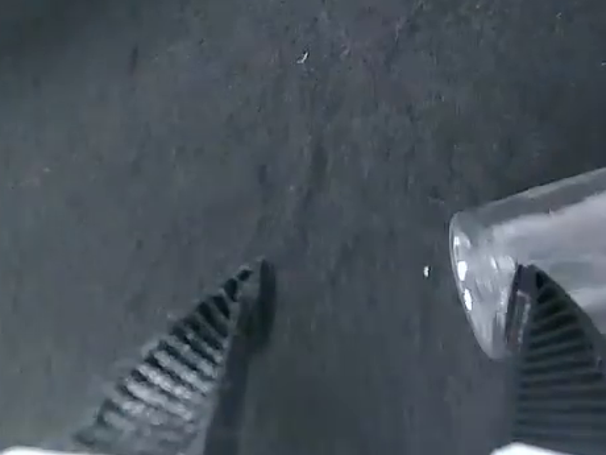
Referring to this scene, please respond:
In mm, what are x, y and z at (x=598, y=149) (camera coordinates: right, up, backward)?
(85, 22, -164)

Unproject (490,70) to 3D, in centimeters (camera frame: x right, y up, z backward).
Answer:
(5.8, 4.8, -17.8)

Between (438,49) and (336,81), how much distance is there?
0.119 ft

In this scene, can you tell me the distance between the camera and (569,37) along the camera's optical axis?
6.60 inches

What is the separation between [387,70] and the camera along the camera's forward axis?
194 millimetres

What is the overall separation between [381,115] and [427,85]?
0.059 feet

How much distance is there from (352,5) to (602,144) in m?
0.093

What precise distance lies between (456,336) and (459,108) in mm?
71

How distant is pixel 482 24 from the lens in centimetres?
17.9

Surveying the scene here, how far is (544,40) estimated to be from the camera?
171mm

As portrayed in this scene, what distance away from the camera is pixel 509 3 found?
0.175 m

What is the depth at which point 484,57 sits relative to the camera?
179 mm

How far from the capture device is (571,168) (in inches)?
6.59

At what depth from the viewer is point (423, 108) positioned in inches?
7.40

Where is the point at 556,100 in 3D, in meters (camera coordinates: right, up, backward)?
(0.075, 0.037, -0.169)

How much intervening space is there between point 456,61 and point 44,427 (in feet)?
0.741

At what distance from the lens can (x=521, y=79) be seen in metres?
0.174

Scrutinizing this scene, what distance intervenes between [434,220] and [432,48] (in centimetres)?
5.5
